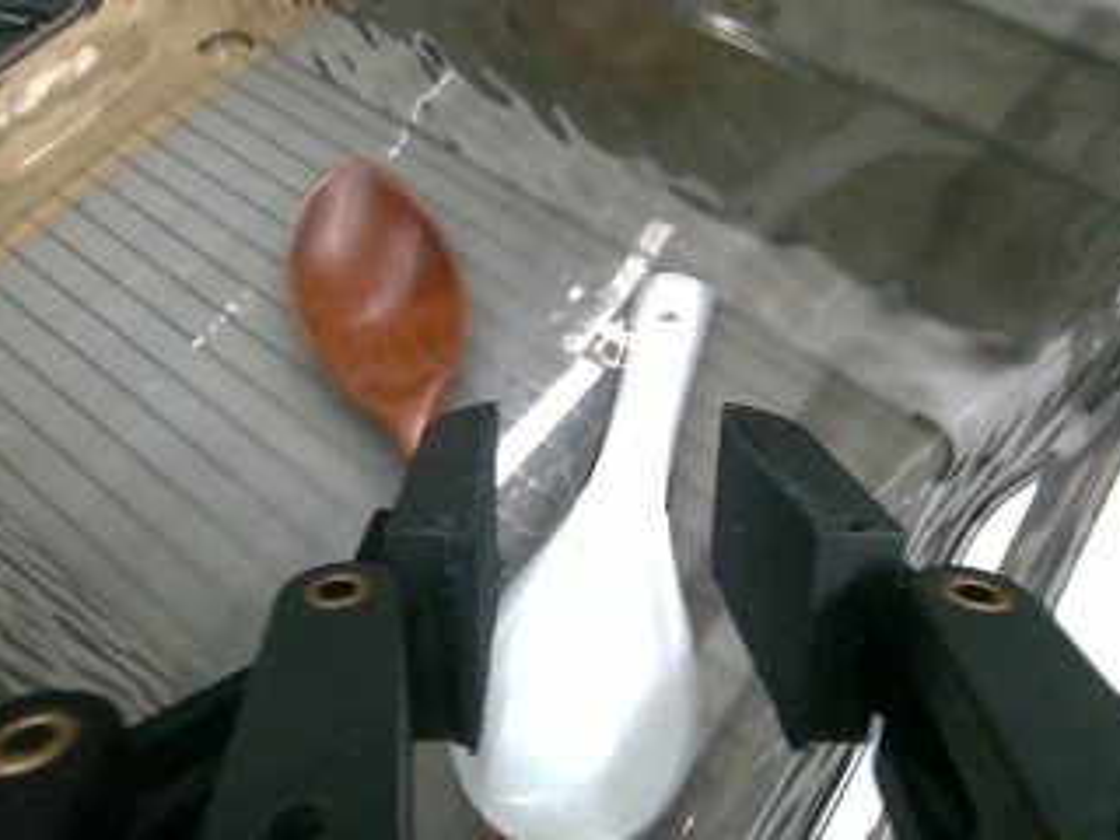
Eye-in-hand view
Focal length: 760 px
Prompt: Teleop here, how wide is the wooden spoon located at [369, 271] so I can set the jaws (centimetres)?
Response: 5.5

Prompt: How far would I have to move to get from the white ceramic spoon located at [575, 768] to the wooden spoon located at [369, 271] in a straight line (centimetres)?
Response: 11.8

